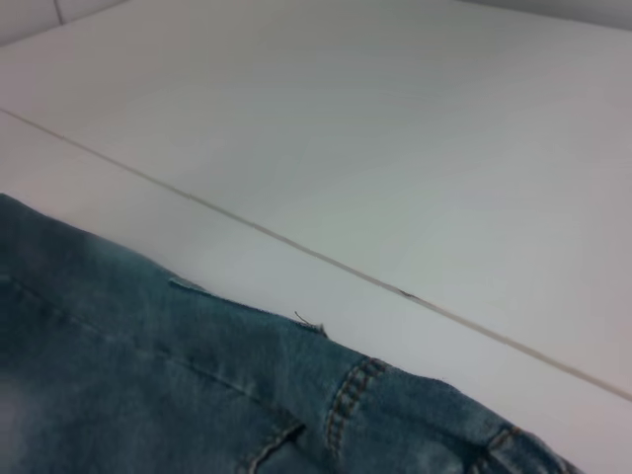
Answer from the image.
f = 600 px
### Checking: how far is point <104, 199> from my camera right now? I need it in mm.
The depth is 538 mm.

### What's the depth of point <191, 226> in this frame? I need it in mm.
Estimated at 495 mm.

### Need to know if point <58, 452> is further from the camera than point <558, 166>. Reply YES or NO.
NO

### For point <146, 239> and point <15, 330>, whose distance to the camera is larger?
point <146, 239>

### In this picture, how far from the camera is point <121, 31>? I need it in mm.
Looks like 883 mm.

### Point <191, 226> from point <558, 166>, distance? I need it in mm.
Somewhere around 325 mm.

